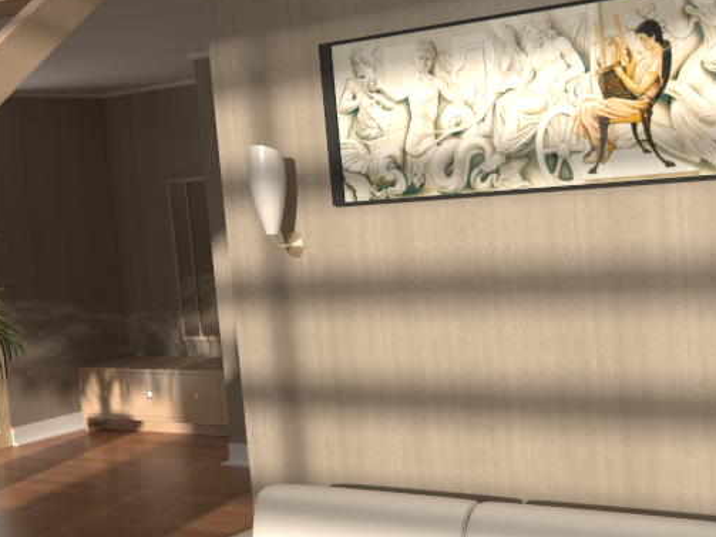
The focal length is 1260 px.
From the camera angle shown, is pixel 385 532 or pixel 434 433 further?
pixel 434 433

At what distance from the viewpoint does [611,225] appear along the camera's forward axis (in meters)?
3.28

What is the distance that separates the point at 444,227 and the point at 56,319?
6.09 metres

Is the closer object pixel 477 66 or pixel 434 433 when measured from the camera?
pixel 477 66

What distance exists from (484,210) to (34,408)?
621 centimetres

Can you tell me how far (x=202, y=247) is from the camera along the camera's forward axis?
9.08m

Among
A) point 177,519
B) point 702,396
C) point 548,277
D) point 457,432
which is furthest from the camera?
point 177,519

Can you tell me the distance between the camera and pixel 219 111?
415 centimetres

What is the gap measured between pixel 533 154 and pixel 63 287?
6426mm

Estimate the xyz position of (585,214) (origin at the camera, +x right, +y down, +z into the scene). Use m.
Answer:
(0.61, -0.14, 3.33)

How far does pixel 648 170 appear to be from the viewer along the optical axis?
3.18 meters

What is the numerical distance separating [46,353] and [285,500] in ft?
19.5

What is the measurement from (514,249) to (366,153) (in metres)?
0.57

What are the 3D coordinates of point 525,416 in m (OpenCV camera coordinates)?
(0.47, 0.42, 3.52)

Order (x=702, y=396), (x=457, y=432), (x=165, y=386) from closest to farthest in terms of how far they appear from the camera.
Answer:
(x=702, y=396)
(x=457, y=432)
(x=165, y=386)

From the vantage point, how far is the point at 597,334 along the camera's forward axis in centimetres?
334

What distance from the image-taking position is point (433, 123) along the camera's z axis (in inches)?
142

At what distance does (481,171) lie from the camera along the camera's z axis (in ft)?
11.5

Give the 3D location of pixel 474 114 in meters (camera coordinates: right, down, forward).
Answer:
(0.33, -0.43, 3.51)

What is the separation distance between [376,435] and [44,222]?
5816mm

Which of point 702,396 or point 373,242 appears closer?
point 702,396

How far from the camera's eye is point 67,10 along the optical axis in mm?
3737

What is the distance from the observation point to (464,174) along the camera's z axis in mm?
3547
